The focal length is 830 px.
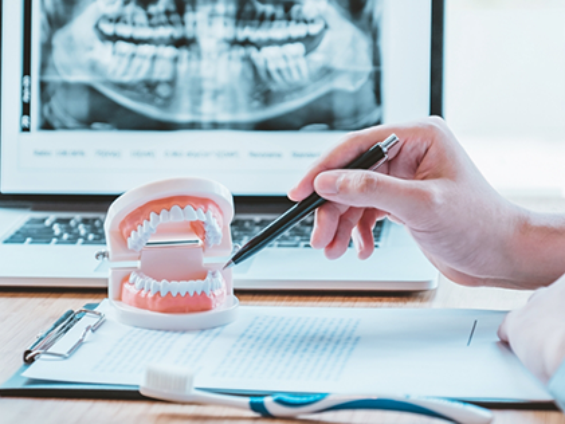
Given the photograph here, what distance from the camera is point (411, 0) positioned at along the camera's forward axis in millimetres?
1327

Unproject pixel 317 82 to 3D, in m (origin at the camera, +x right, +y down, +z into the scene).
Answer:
(0.06, -0.21, 1.34)

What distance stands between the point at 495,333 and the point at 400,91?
62 centimetres

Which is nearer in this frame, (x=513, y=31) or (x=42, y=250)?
(x=42, y=250)

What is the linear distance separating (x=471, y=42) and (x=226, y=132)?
0.72 meters

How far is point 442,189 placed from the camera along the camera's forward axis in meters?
0.86

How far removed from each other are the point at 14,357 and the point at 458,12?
4.34ft

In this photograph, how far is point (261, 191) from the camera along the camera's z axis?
134cm

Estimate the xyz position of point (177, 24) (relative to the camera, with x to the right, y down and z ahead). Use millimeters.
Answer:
(-172, -307, 1360)

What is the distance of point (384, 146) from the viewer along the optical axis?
0.87 m

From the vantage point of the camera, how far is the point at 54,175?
4.38 feet

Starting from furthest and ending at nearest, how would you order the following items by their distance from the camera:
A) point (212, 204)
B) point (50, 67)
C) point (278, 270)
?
point (50, 67), point (278, 270), point (212, 204)

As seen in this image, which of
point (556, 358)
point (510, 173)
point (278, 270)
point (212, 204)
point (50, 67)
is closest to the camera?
point (556, 358)

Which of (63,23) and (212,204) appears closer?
(212,204)

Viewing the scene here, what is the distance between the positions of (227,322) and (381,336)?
15 centimetres

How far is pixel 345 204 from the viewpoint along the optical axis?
2.90ft

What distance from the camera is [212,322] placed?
808 mm

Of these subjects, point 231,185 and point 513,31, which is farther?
point 513,31

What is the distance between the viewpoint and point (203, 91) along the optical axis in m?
1.35

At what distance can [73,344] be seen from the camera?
74 centimetres

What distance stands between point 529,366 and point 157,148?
82 cm

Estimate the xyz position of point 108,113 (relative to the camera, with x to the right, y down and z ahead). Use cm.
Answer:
(-29, -16, 135)

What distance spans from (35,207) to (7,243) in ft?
0.78
